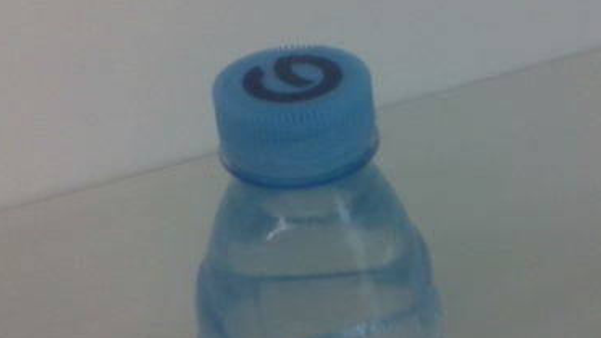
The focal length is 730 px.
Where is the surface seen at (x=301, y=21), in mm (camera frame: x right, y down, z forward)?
(1, -84, 427)

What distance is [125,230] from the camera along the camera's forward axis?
399mm

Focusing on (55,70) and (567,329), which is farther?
(55,70)

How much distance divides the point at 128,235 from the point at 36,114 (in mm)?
80

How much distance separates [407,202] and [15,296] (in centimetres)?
20.2

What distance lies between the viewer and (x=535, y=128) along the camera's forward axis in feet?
1.47

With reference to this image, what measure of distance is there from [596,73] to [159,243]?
0.32m

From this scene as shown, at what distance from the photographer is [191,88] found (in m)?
0.43

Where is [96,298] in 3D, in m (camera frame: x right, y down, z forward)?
(-0.096, 0.061, 0.353)

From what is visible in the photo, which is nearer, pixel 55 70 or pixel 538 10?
pixel 55 70

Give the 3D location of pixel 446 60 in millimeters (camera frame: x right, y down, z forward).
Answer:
(96, -71, 479)

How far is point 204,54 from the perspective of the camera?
16.41 inches

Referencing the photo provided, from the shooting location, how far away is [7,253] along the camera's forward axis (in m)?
0.39

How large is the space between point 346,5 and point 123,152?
15.4cm

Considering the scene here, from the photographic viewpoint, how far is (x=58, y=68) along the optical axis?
1.287 ft

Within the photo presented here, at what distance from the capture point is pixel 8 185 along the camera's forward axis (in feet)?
1.36

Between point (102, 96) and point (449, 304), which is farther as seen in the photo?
point (102, 96)

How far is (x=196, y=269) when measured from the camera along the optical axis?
0.36 metres

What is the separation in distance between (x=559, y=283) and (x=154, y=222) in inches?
8.41

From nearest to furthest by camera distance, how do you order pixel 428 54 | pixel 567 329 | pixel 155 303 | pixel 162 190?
pixel 567 329 < pixel 155 303 < pixel 162 190 < pixel 428 54

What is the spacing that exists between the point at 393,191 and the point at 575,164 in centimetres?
10.8

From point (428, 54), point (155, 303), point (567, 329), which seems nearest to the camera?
point (567, 329)

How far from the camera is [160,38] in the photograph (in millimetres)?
404
